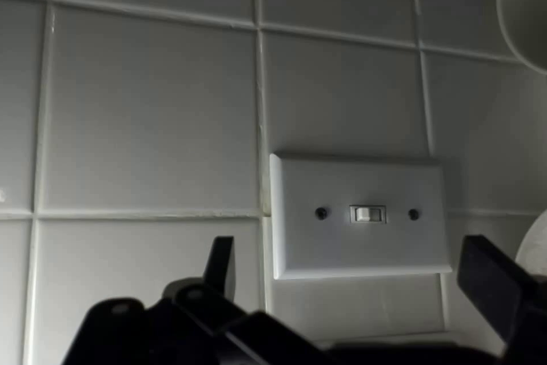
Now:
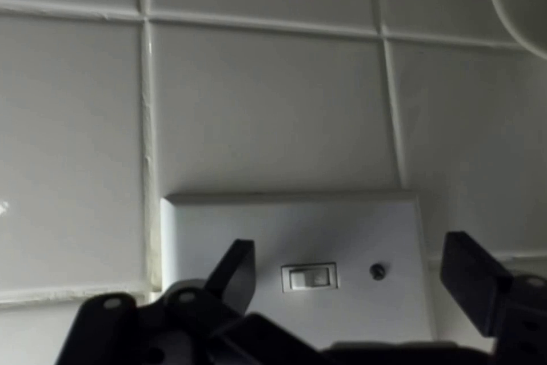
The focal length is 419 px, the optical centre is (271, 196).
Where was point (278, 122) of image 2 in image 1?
[346, 106]
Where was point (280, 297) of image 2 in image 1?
[348, 225]
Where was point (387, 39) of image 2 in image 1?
[422, 51]
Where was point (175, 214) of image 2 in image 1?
[281, 165]
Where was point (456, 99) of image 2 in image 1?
[470, 97]
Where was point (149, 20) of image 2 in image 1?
[260, 29]
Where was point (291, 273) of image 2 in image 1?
[356, 210]
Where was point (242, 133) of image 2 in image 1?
[322, 112]
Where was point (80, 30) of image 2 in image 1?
[216, 34]
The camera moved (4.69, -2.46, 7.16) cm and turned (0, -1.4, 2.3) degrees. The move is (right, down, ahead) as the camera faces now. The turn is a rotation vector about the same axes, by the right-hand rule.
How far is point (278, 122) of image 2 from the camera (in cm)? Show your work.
Match in image 1: (346, 106)
Lens distortion: small
With the camera's turn undone = (346, 106) rotated by (0, 1.4, -2.3) degrees = (353, 102)
Disparity in x = 353 - 278 = 75 px
Pixels from centre = 353 - 271 = 82 px
Depth = (focal length * move right - pixels from centre * move ahead) / disparity = (419 * 4.69 - 82 * 7.16) / 75 = (1965.11 - 587.12) / 75 = 1377.99 / 75 = 18.4 cm
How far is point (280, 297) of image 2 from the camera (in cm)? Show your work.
Match in image 1: (348, 225)
Lens distortion: small
With the camera's turn undone = (348, 225) rotated by (0, 1.4, -2.3) degrees = (360, 222)
Disparity in x = 360 - 280 = 80 px
Pixels from centre = 360 - 271 = 89 px
Depth = (focal length * move right - pixels from centre * move ahead) / disparity = (419 * 4.69 - 89 * 7.16) / 80 = (1965.11 - 637.24) / 80 = 1327.87 / 80 = 16.6 cm
